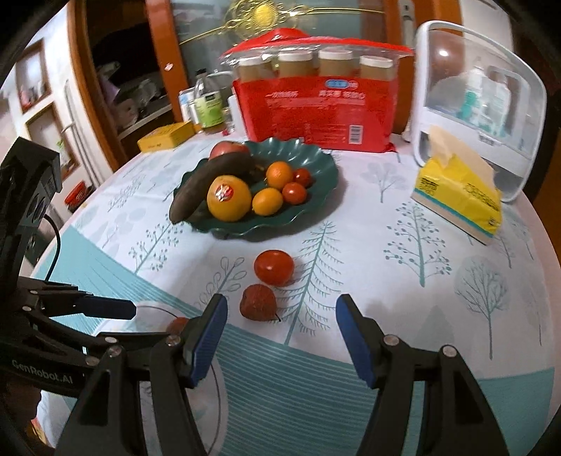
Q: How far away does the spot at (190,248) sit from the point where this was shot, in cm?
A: 24.6 centimeters.
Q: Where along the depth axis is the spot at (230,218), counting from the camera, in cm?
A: 24.4 centimeters.
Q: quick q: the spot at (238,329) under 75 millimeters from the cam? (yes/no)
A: No.
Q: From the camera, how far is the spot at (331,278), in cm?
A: 20.0 centimeters.
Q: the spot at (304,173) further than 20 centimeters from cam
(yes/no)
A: Yes.
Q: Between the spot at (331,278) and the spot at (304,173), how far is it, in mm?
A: 150 millimeters.
